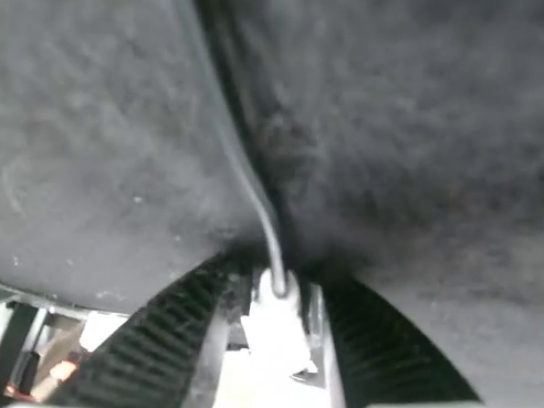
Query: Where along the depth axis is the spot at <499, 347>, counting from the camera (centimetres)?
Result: roughly 12.7 cm
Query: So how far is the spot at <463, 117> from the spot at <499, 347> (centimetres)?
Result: roughly 9.4 cm
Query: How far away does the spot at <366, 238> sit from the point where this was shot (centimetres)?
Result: roughly 9.0 cm
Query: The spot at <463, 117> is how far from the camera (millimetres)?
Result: roughly 53 mm
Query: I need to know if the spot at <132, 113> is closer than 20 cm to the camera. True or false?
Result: true
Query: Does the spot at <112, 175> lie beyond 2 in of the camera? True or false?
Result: true
